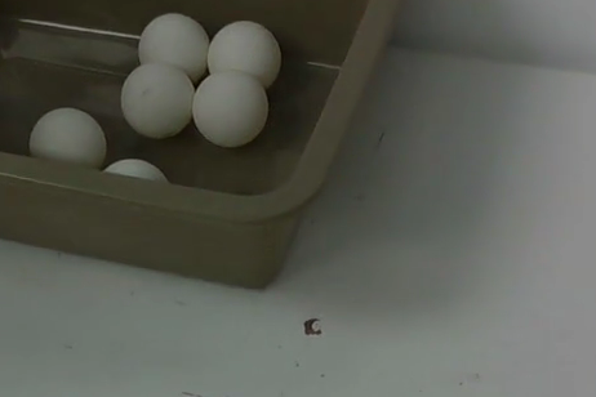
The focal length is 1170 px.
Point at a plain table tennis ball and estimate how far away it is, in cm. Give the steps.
Pixel: (173, 45)
Opposite edges: (143, 32), (206, 55)
Apparent size = sqrt((206 - 143)**2 + (55 - 32)**2) = 67 px
Real size ~ 3.7 cm
Depth = focal length * real size / apparent size = 1170 * 3.7 / 67 = 64.6 cm
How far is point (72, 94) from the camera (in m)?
0.68
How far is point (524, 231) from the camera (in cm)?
58.1
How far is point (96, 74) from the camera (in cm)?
68.3
